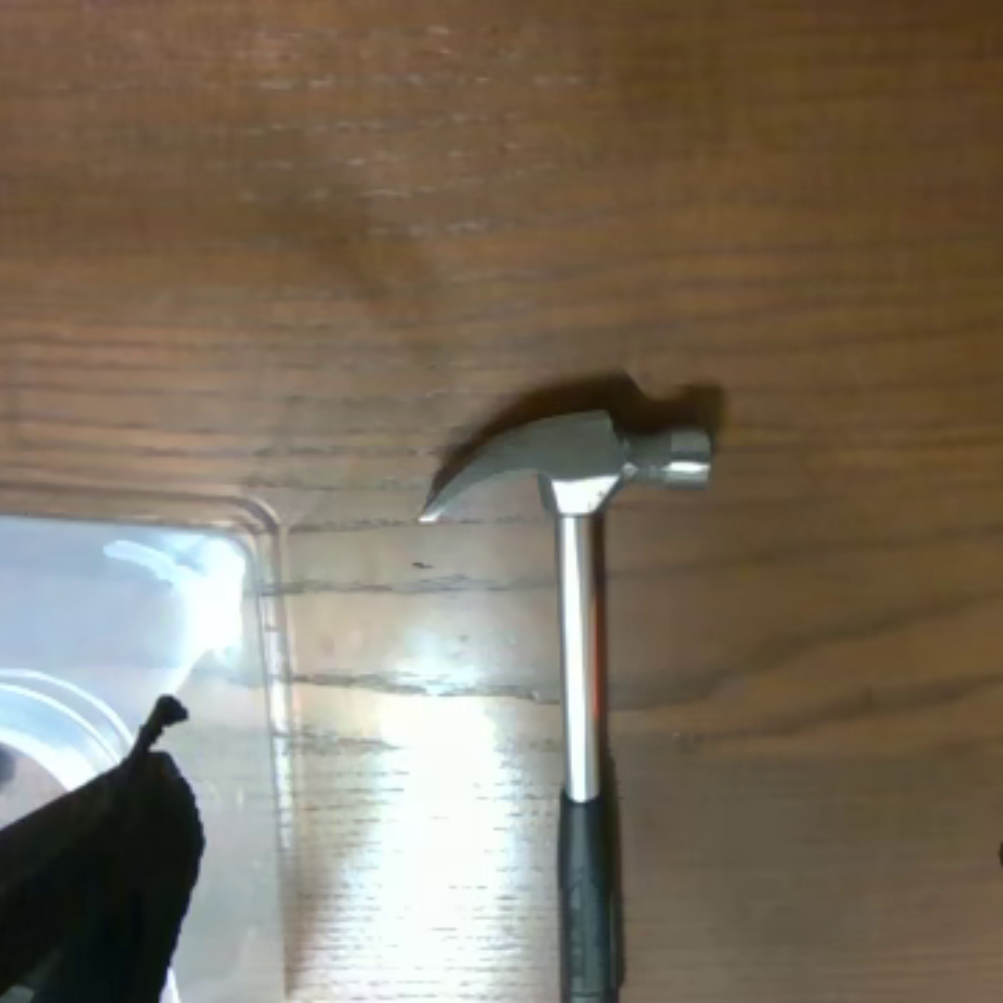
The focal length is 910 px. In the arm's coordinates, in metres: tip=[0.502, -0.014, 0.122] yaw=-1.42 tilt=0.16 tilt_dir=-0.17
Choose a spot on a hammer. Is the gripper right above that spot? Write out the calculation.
Hammer: pixel (583, 458)
Where the gripper would land: (573, 510)
Gap right in the image: about 0.003 m
Gap up in the image: about 0.012 m
Image right, in the arm's axes = (cos(yaw), sin(yaw)) = (cos(-1.42), sin(-1.42)) = (0.150, -0.989)
Image up, in the arm's axes = (-sin(yaw), cos(yaw)) = (0.989, 0.150)
Move = gap right * image right + gap up * image up = 0.003 * (0.150, -0.989) + 0.012 * (0.989, 0.150) = (0.012, -0.001) m
New position = tip + move = (0.502, -0.014) + (0.012, -0.001) = (0.514, -0.015) m
Distance to move = sqrt(0.012^2 + (-0.001)^2) = 0.012 m
Lined up (within 0.02 m)? 0.012 < 0.02, so yes
